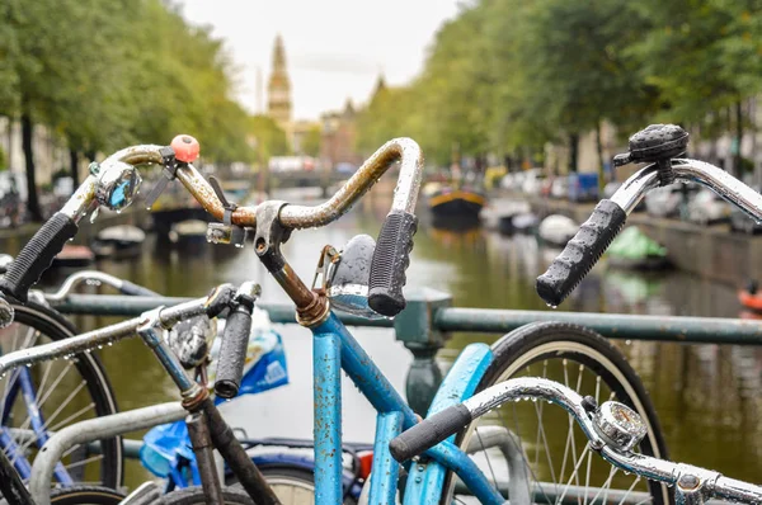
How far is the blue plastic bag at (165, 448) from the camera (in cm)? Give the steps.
Edges: (183, 421), (184, 480)
Physical span ≈ 15.6 cm
Apparent span = √((184 − 183)² + (480 − 421)²) = 59 px
Focal length ≈ 1170 px
Distance = focal length × physical span ÷ apparent span = 1170 × 15.6 ÷ 59 = 309.4 cm
